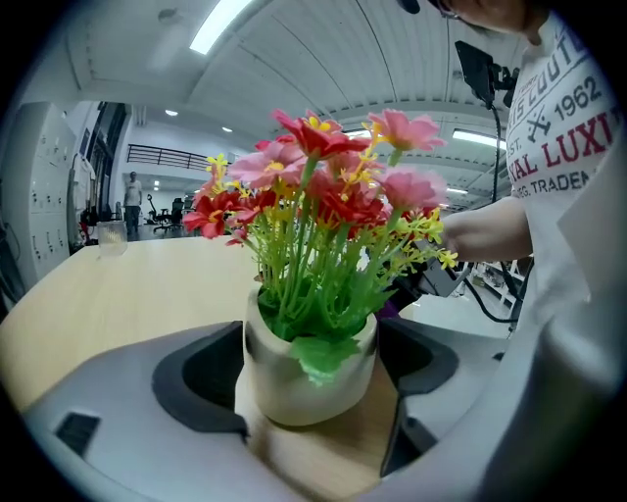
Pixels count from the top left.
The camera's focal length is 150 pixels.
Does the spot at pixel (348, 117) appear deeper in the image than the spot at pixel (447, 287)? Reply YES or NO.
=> YES
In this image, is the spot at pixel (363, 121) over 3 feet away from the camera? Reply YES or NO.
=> YES
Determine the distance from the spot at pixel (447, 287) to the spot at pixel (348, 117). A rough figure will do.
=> about 10 feet
